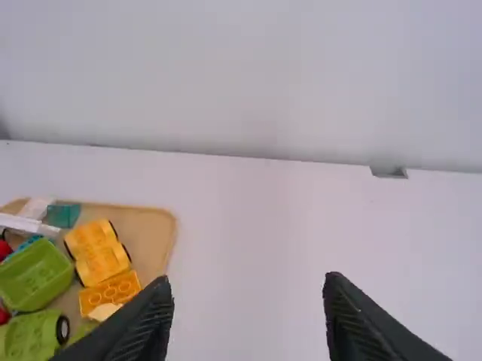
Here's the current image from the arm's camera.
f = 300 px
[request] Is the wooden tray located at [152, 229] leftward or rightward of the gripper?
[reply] left
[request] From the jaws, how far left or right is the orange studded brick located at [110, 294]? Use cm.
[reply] left by 15.8 cm
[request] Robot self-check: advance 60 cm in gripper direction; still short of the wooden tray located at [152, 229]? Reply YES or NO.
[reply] NO
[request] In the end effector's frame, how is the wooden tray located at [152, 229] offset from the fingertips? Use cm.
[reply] left by 13.9 cm, down by 17.6 cm and forward by 28.3 cm
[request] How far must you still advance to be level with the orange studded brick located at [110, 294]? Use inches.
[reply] approx. 6.9 in
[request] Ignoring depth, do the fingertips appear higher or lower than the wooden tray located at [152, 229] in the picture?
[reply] lower
